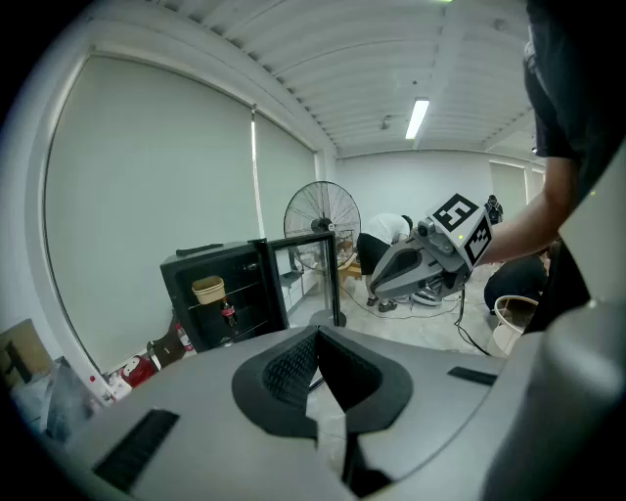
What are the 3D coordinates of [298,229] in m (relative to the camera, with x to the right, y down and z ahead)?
(-0.142, -0.198, 1.304)

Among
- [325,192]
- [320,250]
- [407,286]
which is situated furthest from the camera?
[325,192]

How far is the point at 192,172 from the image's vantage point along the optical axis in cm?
97.3

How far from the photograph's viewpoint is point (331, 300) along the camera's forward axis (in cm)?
88.2

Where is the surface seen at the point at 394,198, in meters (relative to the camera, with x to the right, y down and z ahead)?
(2.095, -1.402, 3.470)

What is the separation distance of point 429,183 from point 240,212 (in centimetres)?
418.3

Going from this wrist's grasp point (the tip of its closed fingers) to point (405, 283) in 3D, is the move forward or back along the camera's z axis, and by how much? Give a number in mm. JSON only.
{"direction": "forward", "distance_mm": 78}

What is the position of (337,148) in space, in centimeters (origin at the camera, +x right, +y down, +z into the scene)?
(68.0, -302.6, 377.5)

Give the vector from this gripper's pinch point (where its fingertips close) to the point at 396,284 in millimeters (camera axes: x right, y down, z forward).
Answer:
(109, -6, 83)

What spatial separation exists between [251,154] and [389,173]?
344.3cm

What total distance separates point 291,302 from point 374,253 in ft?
3.562

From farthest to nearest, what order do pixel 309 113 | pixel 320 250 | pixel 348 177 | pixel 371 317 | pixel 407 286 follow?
pixel 348 177, pixel 309 113, pixel 371 317, pixel 320 250, pixel 407 286

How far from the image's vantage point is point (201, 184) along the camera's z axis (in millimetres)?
1071

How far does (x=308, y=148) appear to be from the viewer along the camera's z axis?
9.551ft

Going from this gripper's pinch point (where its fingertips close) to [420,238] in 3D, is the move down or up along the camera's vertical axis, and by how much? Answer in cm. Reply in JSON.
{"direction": "up", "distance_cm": 7.6}

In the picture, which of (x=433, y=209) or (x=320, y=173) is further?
(x=320, y=173)

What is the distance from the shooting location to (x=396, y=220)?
1.542 m

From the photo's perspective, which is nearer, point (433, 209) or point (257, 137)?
point (433, 209)

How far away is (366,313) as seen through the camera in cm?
168.5

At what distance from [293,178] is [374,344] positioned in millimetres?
2710

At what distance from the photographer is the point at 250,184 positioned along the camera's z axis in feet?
5.201

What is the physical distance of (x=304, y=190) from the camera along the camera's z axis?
47.25 inches

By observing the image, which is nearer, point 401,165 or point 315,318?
point 315,318

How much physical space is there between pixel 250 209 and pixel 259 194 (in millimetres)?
259

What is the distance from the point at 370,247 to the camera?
4.853ft

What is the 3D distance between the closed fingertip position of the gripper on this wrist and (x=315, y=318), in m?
0.792

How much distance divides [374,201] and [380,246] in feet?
9.235
